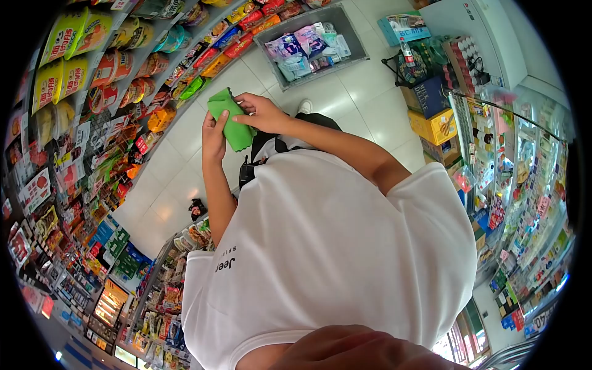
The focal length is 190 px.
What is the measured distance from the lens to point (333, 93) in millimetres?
1298

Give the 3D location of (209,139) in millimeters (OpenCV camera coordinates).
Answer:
(-195, -114, 416)

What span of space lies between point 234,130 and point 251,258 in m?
0.309

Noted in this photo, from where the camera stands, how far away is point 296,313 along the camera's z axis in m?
0.154

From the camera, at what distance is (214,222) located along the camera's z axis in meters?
0.425

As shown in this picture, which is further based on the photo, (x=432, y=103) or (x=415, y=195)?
(x=432, y=103)

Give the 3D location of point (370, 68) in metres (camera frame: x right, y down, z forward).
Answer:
(0.597, -0.890, 1.122)

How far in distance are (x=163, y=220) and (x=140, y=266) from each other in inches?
47.10

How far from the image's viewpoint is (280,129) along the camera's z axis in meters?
0.380

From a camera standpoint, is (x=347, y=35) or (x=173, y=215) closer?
(x=347, y=35)

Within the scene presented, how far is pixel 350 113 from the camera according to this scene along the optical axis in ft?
4.421

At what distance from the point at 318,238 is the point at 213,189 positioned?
32.2 centimetres

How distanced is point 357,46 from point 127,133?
67.82 inches

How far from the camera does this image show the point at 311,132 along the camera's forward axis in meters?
0.373

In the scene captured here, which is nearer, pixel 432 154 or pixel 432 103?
pixel 432 103

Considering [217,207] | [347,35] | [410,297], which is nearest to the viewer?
[410,297]

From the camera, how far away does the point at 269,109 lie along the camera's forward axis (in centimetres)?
38.1

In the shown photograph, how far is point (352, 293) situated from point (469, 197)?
2.163 metres

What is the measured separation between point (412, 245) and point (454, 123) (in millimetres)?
1407

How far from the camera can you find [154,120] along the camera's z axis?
1083 mm

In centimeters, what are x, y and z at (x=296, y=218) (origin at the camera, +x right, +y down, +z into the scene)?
(0.7, 4.0, 24.2)

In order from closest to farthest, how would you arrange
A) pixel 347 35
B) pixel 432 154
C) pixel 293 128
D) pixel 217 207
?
pixel 293 128, pixel 217 207, pixel 347 35, pixel 432 154

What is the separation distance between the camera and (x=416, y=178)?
0.772ft
